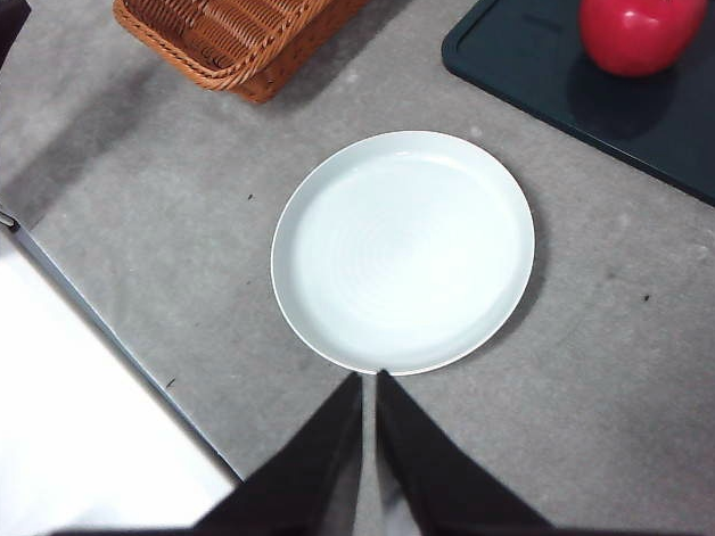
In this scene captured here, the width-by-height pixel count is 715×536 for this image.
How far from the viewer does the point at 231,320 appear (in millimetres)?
388

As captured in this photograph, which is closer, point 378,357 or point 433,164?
point 378,357

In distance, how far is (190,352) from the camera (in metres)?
0.387

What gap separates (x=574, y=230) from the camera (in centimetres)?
34.5

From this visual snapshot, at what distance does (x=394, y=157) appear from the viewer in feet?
1.297

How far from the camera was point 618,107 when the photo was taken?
1.197ft

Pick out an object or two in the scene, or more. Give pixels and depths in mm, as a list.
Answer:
- tomato [641,30]: 324 mm

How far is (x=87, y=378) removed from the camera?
0.399m

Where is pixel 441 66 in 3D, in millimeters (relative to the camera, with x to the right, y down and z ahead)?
(69, -168, 425)

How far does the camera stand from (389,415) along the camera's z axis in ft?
0.319

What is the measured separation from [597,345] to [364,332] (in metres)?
0.147

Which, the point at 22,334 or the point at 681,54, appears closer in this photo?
the point at 681,54

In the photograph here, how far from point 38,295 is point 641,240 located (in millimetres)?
469

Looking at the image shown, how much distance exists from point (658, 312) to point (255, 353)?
267mm

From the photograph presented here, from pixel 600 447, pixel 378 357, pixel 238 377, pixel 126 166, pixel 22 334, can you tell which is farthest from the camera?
pixel 126 166

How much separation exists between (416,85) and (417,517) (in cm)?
39.9

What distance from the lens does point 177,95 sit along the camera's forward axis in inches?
19.44

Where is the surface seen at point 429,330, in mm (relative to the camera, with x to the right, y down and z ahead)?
(48, 42, 341)
